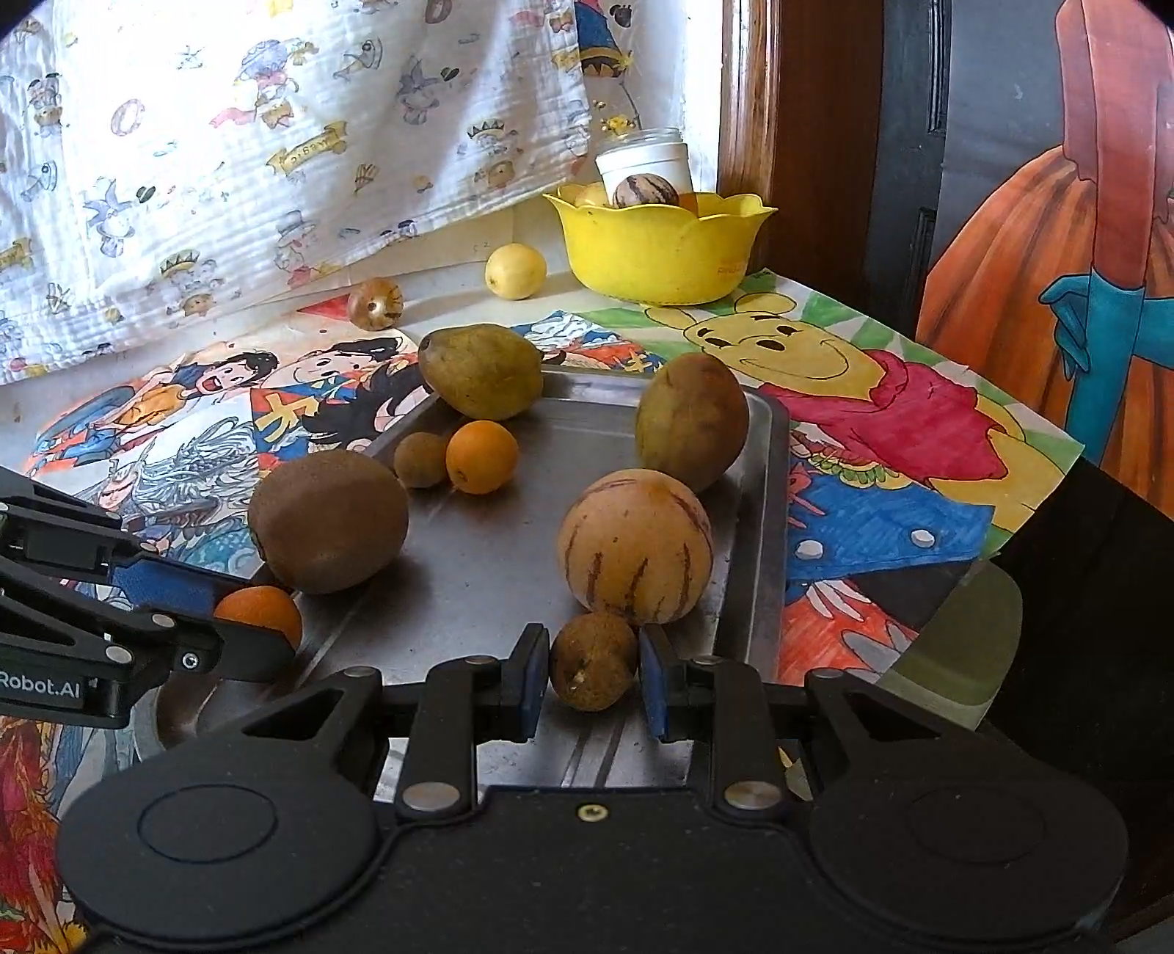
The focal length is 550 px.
> How much is the width of the small orange fruit seen at (483, 452)? Report lengths in m.
0.033m
> Depth of the yellow bowl from the viewer? Report lengths in m.
0.413m
> I'm wondering how far the tray seen at (475, 574) is from the white jar seen at (650, 150). Report lengths in m.
0.379m
